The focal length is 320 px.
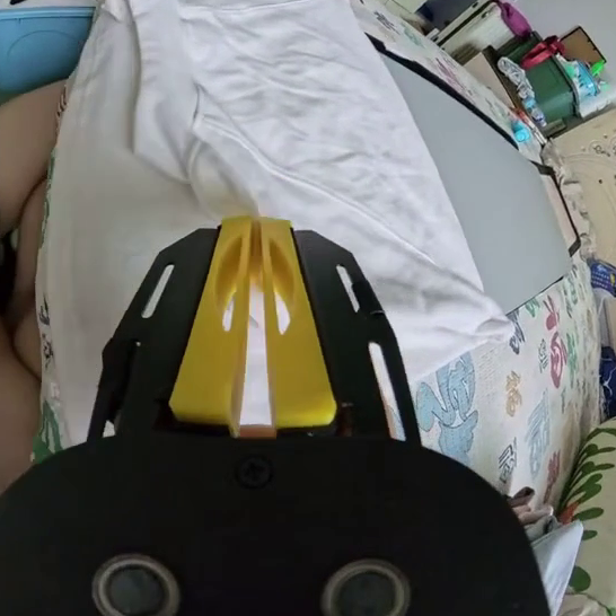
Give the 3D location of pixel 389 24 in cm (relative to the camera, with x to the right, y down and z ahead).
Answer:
(33.8, -95.9, 80.5)

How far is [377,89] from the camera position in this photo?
56.3cm

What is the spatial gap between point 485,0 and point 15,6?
12.515ft

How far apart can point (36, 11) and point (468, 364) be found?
1310mm

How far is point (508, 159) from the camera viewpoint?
1101 mm

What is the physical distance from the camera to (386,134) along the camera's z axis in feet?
1.73

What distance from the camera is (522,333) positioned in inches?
30.38

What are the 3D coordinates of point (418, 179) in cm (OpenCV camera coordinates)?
(21.7, -23.1, 55.6)

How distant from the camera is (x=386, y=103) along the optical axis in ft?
1.86

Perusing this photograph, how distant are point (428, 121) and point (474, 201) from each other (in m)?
0.23

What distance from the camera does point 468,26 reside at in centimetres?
214.0

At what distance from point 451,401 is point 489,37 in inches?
137.46

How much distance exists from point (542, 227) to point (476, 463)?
3.654 feet

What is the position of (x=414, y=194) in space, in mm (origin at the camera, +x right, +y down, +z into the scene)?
(198, -194, 535)

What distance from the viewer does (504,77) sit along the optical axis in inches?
78.08

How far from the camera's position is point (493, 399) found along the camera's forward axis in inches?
24.35

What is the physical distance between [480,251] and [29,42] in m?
1.31

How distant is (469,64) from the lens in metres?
2.12
